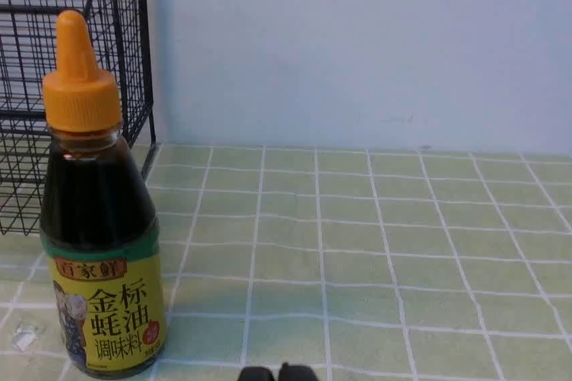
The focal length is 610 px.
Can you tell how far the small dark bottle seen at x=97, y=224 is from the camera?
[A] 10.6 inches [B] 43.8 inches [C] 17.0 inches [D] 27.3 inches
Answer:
A
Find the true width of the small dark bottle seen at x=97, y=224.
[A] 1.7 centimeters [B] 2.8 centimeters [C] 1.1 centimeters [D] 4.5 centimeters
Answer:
D
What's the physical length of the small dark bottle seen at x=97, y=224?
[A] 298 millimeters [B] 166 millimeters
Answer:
B
